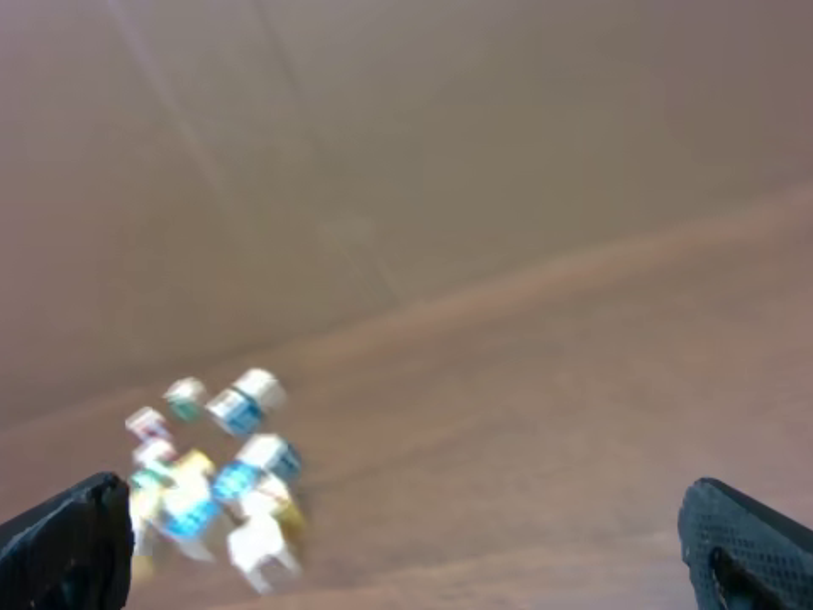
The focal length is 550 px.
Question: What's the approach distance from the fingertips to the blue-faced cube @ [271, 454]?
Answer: That'd be 282 millimetres.

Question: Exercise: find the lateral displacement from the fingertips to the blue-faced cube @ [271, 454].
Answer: Something like 121 millimetres to the left.

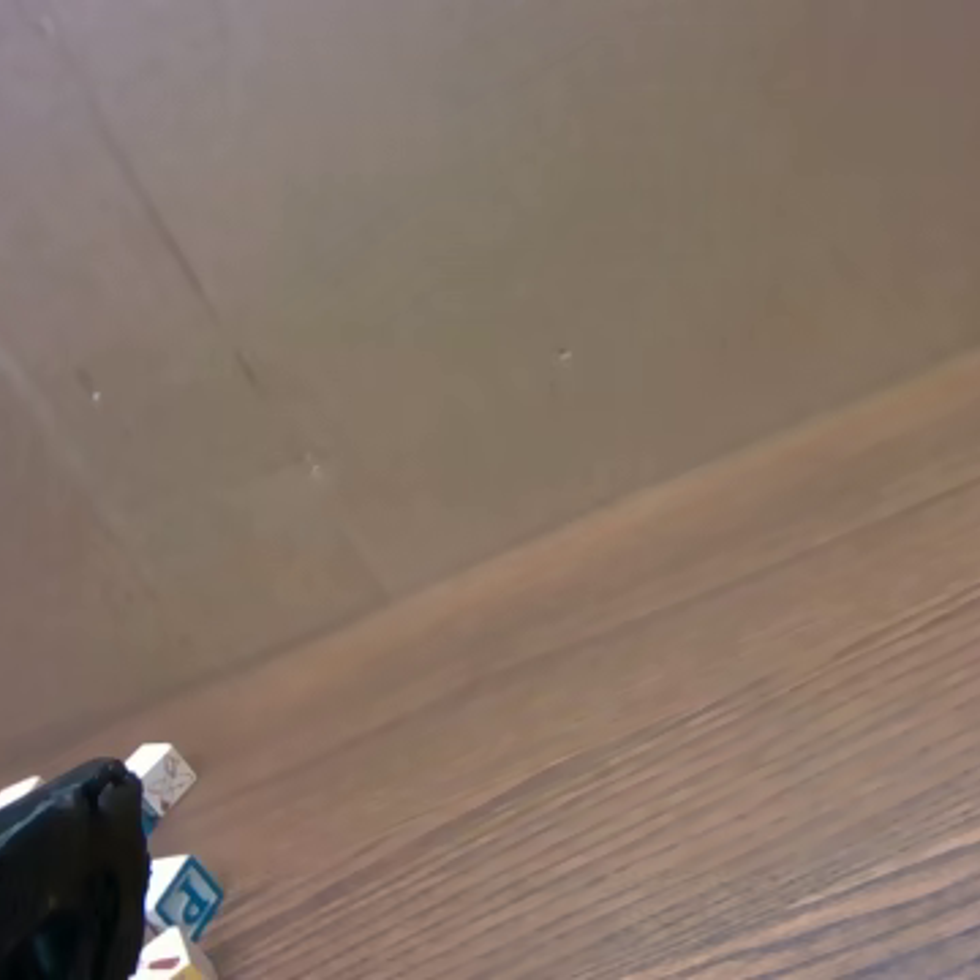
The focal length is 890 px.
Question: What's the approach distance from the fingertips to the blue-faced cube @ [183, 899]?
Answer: That'd be 215 millimetres.

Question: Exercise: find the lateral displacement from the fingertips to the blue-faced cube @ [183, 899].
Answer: Something like 197 millimetres to the left.

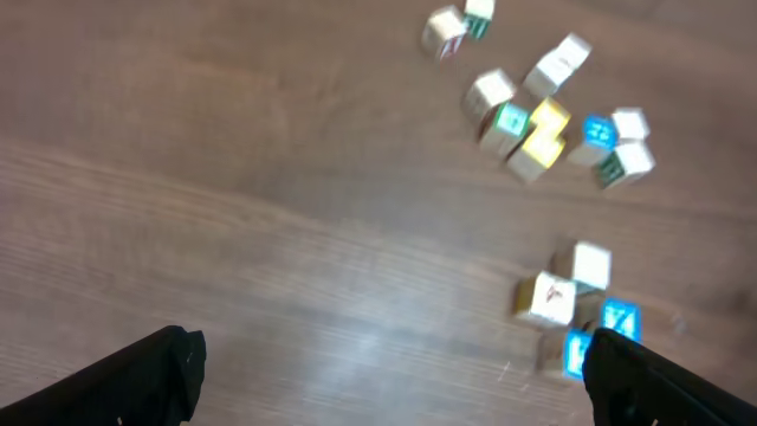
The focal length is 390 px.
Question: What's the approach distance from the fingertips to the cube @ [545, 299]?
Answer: That'd be 158 millimetres.

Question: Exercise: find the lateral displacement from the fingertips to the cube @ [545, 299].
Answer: Something like 124 millimetres to the right.

